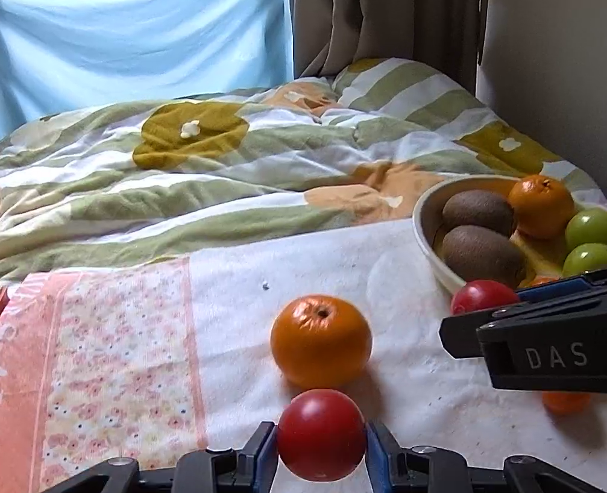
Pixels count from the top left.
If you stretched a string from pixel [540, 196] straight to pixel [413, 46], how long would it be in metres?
About 1.146 meters.
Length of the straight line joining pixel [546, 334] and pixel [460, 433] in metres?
About 0.155 meters.
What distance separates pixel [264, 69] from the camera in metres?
About 1.431 meters.
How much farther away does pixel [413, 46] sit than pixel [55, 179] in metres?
About 0.446 meters.
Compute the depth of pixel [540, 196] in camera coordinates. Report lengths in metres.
About 0.335 meters.
